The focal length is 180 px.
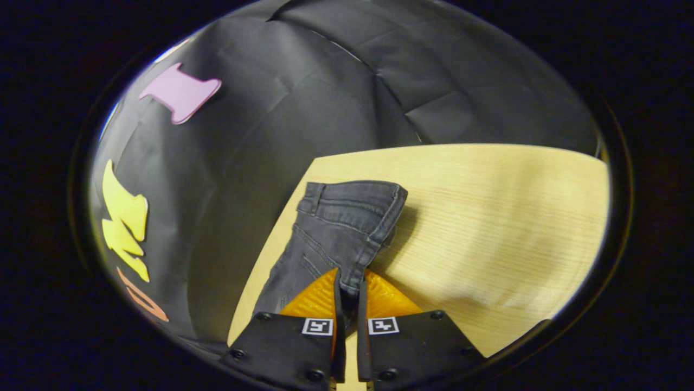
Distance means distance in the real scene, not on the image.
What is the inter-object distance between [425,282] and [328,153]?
45.3cm

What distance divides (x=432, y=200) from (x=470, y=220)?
43mm

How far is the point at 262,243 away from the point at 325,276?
39.6 cm

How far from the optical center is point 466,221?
109 mm

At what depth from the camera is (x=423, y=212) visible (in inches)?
5.65

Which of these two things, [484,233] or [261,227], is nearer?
[484,233]

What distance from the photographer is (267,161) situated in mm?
405

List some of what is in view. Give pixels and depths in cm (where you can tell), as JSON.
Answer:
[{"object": "pale wooden desk", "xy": [488, 228], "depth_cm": 9.2}, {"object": "dark jeans", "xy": [347, 228]}]

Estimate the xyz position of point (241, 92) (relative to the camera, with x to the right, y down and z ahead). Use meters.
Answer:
(-0.279, -0.320, 0.301)

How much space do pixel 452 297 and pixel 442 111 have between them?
0.672 meters

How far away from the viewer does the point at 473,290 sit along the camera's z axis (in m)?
0.078

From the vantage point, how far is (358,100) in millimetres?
441

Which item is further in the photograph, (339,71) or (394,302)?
(339,71)

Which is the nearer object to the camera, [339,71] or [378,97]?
[339,71]

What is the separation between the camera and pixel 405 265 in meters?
0.129

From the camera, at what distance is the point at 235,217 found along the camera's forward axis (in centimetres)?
37.6

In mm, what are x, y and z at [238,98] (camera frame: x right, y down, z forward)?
(-280, -296, 305)

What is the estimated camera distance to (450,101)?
44.8 cm
